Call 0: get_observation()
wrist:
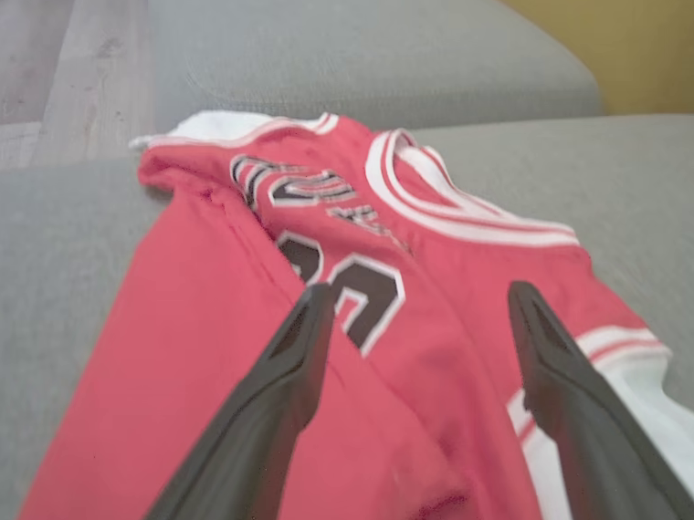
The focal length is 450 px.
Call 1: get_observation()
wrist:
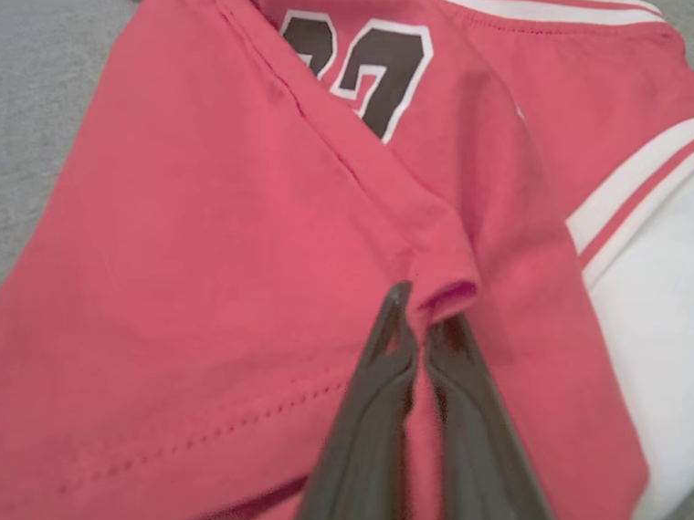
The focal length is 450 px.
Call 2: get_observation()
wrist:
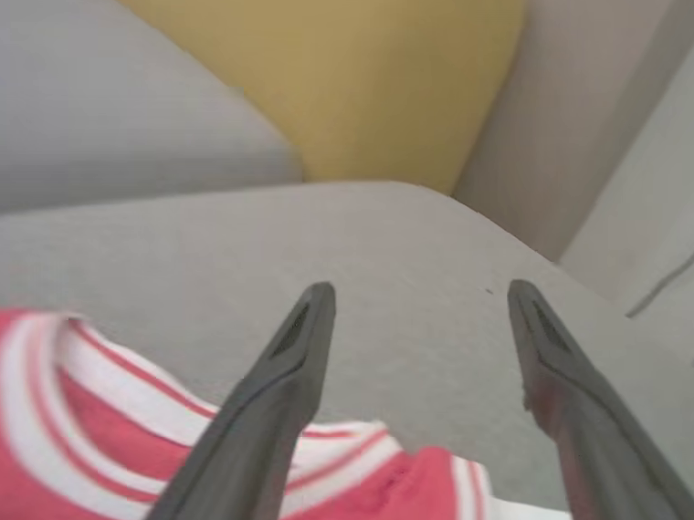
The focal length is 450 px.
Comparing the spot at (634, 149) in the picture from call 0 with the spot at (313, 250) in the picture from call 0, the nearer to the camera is the spot at (313, 250) in the picture from call 0.
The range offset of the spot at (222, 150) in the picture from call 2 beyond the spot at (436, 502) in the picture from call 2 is 14.7 inches.
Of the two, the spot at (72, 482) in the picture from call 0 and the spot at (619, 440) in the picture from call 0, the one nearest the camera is the spot at (619, 440) in the picture from call 0.
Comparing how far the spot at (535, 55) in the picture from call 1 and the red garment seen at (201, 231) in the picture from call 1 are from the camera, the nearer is the red garment seen at (201, 231) in the picture from call 1.
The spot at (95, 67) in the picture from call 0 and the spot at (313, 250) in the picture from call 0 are 50.4 inches apart.
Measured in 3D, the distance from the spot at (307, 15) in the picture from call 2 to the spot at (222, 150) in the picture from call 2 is 8.9 inches.
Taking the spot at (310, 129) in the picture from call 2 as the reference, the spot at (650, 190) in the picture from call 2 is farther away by 7.3 inches.
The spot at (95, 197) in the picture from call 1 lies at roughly 5.5 inches from the camera.
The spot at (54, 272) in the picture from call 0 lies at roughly 8.6 inches from the camera.
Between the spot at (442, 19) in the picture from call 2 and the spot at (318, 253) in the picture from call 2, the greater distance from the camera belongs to the spot at (442, 19) in the picture from call 2.
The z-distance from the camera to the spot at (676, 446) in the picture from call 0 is 5.6 inches.
